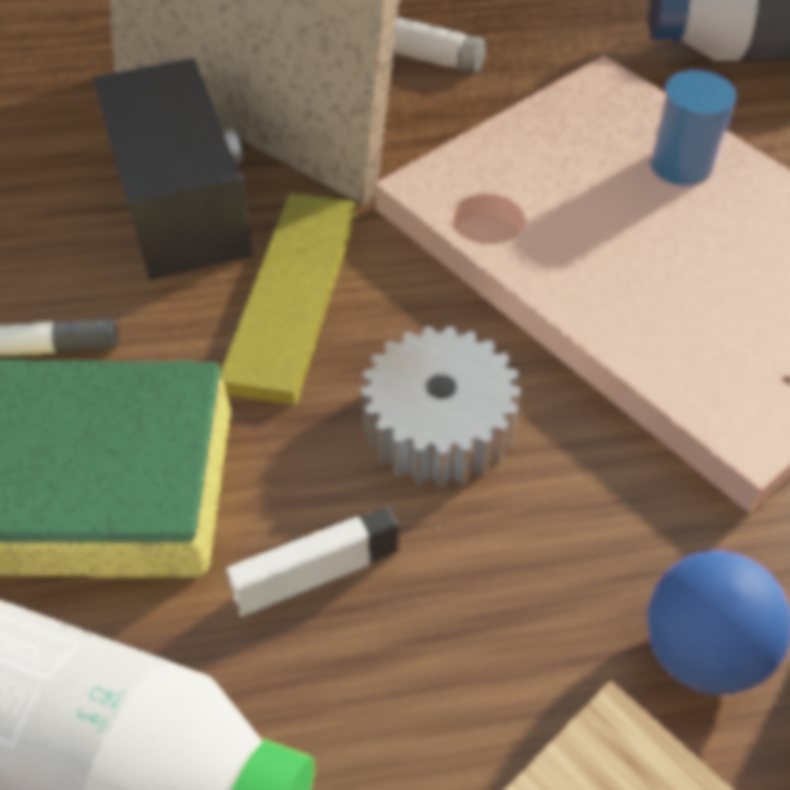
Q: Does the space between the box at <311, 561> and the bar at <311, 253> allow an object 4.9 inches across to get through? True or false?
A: false
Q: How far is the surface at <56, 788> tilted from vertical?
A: roughly 47°
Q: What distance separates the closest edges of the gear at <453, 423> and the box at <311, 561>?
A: roughly 0.8 inches
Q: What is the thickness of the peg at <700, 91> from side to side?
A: roughly 1.0 inches
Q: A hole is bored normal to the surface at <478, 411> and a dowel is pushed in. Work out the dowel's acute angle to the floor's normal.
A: roughly 0°
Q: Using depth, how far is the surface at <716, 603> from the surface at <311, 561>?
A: roughly 4.6 inches
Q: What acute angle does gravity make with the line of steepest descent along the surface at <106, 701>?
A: roughly 80°
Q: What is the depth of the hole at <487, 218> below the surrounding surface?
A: roughly 0.5 inches
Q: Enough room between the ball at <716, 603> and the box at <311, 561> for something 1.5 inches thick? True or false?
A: true
